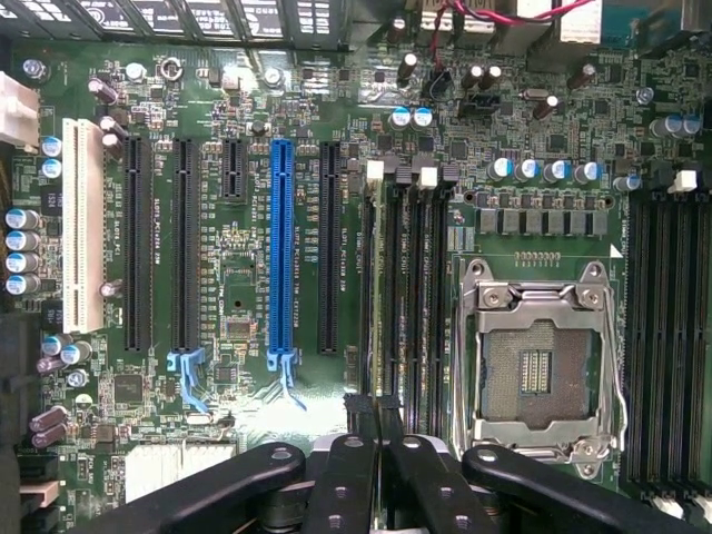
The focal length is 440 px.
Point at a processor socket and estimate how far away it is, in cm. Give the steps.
Position in the image: (535, 355)
Endpoints: (452, 365), (616, 370)
Span in pixels = √((616 - 452)² + (370 - 365)²) = 164 px
Real span ≈ 7.8 cm
Distance from the camera = focal length × real span / span in pixels = 440 × 7.8 / 164 = 20.9 cm
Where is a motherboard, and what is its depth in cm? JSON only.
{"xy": [270, 234], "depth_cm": 18.8}
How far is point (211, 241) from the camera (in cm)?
19.2
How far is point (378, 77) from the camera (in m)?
0.194
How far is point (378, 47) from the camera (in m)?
0.194
